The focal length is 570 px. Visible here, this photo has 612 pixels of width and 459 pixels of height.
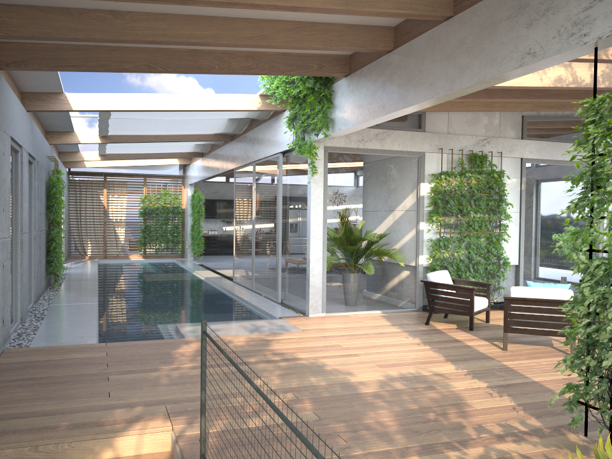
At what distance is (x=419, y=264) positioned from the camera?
9.44m

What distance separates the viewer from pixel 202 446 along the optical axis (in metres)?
3.32

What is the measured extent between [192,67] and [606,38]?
14.9 feet

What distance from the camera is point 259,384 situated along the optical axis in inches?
203

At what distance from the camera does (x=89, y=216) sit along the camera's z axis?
20.3m

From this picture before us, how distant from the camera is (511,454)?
3676 mm

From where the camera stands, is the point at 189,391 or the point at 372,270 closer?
the point at 189,391

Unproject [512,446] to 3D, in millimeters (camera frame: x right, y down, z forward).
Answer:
(1393, 1462, 3814)

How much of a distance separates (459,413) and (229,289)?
323 inches

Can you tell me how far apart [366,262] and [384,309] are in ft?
2.76

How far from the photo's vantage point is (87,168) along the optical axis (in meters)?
20.2

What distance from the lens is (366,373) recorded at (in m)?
5.58

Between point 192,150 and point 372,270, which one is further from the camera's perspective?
point 192,150

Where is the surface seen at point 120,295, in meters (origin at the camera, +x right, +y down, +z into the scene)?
(-3.76, 1.34, 11.43)

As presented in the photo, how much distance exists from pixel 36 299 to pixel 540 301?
803 cm

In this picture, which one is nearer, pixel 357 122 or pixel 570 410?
pixel 570 410

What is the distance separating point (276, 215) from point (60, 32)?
5722 millimetres

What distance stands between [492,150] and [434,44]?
4.79 metres

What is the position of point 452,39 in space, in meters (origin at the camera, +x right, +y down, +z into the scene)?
(1.35, -1.76, 5.26)

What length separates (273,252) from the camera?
418 inches

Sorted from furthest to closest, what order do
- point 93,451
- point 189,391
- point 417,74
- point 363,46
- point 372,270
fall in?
point 372,270, point 363,46, point 417,74, point 189,391, point 93,451

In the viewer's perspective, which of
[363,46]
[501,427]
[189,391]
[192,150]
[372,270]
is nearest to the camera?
[501,427]

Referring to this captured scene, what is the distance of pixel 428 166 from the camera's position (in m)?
9.48
